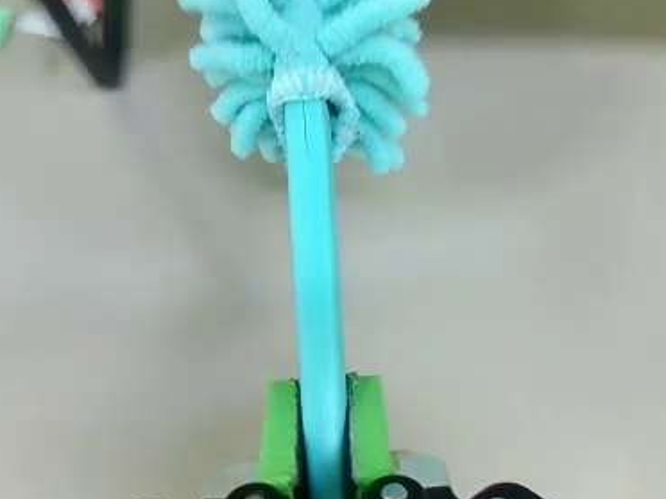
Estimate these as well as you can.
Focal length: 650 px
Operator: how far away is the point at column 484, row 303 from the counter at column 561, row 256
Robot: 4.2 cm.
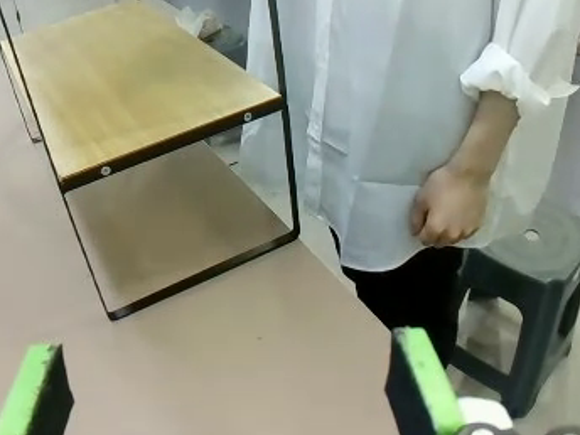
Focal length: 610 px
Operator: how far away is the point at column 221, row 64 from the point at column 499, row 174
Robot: 35.2 cm.
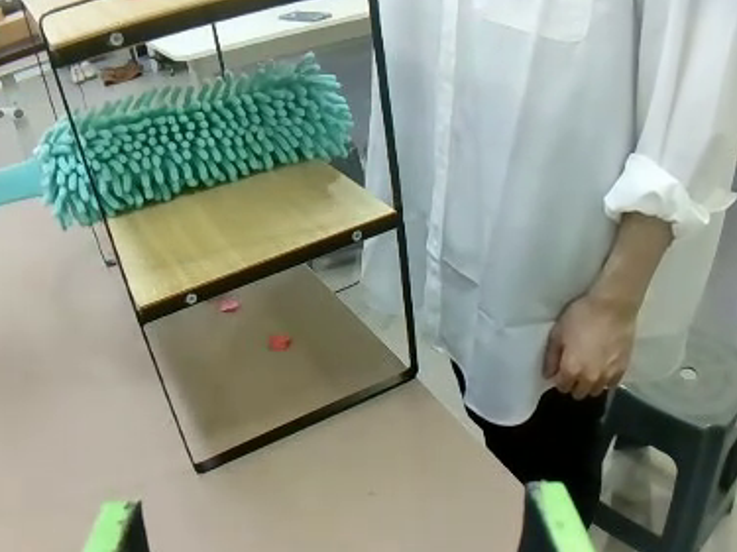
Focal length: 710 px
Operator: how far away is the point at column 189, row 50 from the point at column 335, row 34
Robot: 40.8 cm.
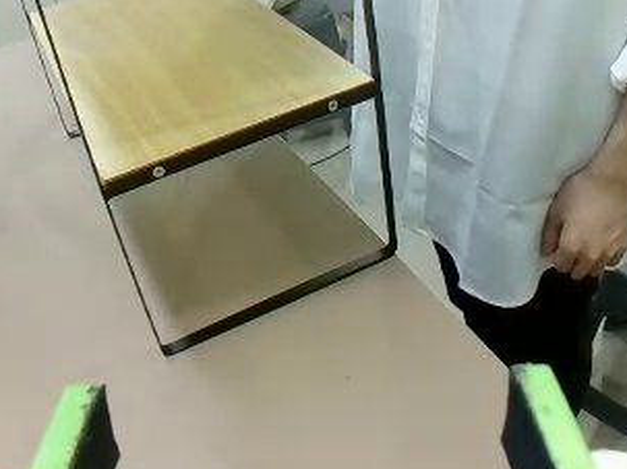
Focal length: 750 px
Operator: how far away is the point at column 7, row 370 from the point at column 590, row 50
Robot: 56.8 cm.
